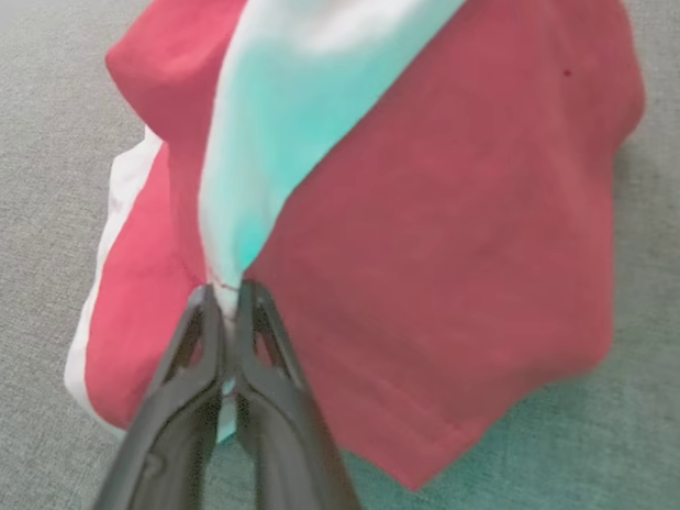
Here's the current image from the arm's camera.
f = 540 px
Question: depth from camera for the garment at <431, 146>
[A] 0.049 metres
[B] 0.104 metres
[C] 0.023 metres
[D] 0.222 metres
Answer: B

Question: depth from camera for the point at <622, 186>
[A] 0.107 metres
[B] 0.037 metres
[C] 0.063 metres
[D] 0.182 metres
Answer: D

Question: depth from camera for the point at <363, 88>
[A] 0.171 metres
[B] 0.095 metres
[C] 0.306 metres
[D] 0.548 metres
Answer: B

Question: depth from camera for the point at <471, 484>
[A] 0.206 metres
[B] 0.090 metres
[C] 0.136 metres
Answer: C

